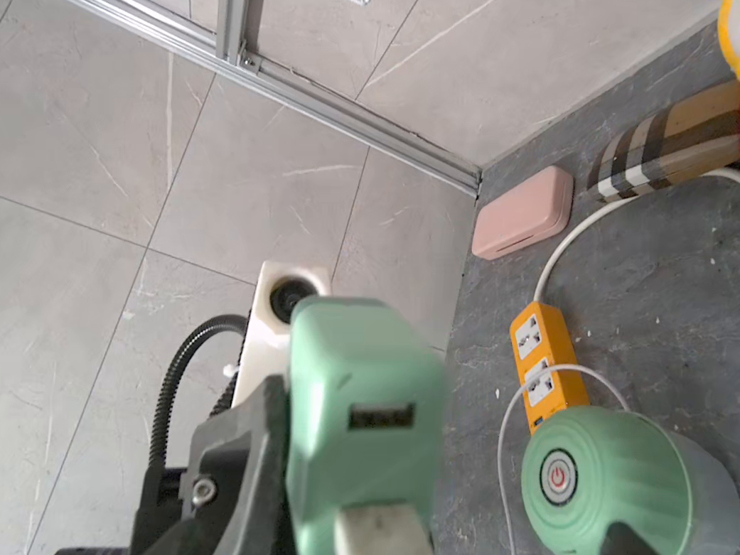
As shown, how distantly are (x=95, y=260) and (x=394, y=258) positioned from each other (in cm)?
40.6

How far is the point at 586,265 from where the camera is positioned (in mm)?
458

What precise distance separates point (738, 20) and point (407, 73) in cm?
42.8

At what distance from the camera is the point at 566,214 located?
1.638ft

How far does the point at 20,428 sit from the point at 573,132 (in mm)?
720

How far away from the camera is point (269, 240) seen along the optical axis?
2.318ft

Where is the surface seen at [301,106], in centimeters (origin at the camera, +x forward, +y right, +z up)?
(74.1, -10.2, 24.6)

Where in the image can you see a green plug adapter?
[364, 418]

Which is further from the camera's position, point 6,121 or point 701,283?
point 6,121

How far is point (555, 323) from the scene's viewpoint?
0.451 meters

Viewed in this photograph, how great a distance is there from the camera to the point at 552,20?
1.611 feet

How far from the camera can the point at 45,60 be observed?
65.3cm

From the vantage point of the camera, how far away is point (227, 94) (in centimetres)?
71.9

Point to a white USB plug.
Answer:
(377,552)

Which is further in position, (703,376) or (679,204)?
(679,204)

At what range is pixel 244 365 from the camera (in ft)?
0.639

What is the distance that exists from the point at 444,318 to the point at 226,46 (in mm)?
488

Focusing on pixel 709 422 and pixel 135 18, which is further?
pixel 135 18

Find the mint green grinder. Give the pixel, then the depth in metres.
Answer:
(599, 492), 0.240 metres

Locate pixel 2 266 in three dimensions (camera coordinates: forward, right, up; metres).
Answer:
(0.606, -0.433, 0.014)
